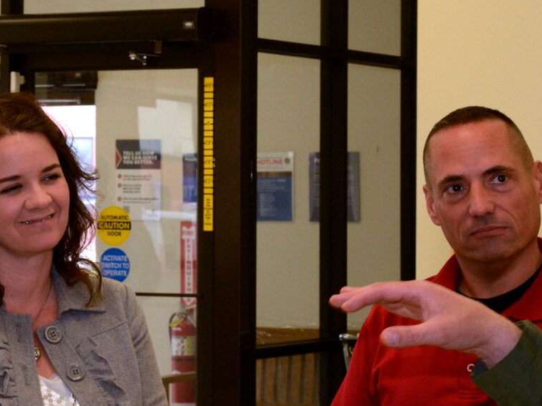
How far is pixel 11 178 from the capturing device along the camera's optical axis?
8.13ft

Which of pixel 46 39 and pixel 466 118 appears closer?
pixel 466 118

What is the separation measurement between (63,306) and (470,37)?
2059mm

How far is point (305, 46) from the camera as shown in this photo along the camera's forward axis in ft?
20.7

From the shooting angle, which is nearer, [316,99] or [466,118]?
[466,118]

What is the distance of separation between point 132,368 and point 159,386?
115 millimetres

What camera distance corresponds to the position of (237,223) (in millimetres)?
5864

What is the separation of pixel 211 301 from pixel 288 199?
0.74 metres

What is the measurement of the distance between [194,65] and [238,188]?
2.12 feet

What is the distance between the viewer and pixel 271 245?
6151 mm

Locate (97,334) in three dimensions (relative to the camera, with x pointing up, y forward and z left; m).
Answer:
(-0.27, 2.43, 0.36)

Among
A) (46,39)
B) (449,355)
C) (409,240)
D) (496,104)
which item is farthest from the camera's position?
(409,240)

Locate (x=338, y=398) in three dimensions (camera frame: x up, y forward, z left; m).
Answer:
(-0.41, 2.52, -0.14)

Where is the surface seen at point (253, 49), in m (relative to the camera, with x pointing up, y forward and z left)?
(0.76, 5.91, 0.09)

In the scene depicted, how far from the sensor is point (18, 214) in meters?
2.45

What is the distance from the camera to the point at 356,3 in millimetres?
6764

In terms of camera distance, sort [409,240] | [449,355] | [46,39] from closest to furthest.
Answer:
[449,355] → [46,39] → [409,240]

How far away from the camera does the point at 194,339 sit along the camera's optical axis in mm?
5929

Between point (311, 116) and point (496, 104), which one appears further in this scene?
point (311, 116)

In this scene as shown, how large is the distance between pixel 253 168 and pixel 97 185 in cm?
81

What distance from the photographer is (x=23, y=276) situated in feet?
8.09

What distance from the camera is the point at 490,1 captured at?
13.2 ft

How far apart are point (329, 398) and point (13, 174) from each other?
4.25m
